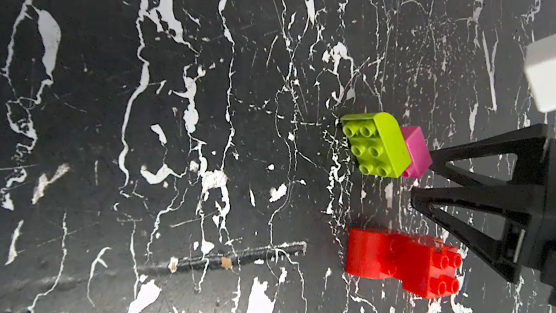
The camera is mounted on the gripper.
How about the lime green brick, does it exceed 2.7 inches across? Return a boolean.
=> False
